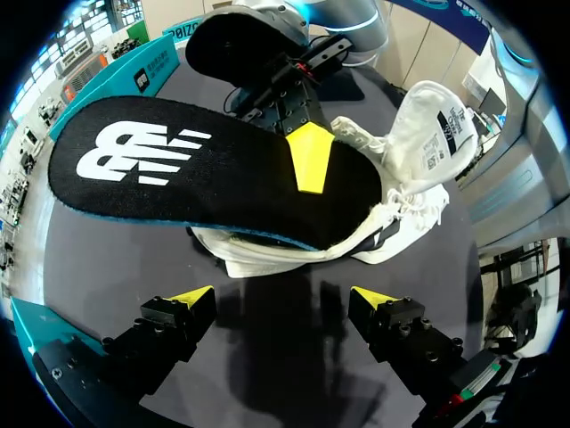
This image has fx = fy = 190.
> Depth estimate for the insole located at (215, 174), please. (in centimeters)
7.5 centimeters
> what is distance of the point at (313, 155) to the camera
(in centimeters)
9.7 centimeters
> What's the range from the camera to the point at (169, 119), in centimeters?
6.3 centimeters
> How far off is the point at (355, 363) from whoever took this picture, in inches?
6.0 inches
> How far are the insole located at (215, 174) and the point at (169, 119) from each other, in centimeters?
3.4 centimeters
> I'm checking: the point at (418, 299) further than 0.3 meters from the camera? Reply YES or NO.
NO
